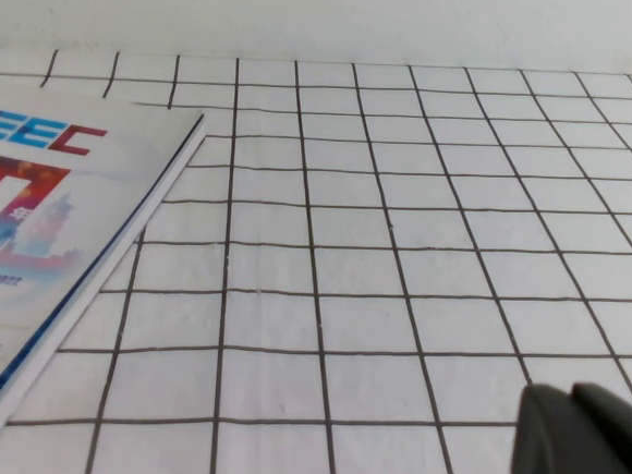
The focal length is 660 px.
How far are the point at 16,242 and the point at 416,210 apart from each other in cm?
22.4

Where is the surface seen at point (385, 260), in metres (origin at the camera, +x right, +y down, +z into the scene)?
(0.038, 0.013, 0.363)

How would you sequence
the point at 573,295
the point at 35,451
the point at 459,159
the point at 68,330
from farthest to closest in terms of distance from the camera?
the point at 459,159, the point at 573,295, the point at 68,330, the point at 35,451

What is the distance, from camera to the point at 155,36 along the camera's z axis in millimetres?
520

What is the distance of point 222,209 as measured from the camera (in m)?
0.383

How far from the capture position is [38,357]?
0.926 ft

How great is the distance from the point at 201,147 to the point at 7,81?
0.156m

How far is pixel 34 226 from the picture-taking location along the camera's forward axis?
347 mm

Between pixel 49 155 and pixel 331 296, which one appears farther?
pixel 49 155

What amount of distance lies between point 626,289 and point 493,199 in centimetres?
9.4

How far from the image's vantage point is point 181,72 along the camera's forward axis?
506 millimetres

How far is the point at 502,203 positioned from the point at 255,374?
0.678 feet

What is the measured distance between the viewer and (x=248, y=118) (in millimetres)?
465

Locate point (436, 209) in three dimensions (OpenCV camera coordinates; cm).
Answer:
(7.3, -1.7, 40.4)

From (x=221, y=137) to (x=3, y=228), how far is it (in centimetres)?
15.3

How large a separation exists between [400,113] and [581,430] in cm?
41.3

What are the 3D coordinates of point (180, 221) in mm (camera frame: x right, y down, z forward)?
(-76, -9, 371)

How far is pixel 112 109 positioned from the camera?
1.472ft

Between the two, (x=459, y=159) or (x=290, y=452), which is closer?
(x=290, y=452)

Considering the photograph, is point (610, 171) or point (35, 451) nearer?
point (35, 451)

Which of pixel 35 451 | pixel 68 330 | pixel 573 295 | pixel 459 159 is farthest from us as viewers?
pixel 459 159

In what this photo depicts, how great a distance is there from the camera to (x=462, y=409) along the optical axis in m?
0.292

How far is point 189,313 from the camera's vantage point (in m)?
0.319
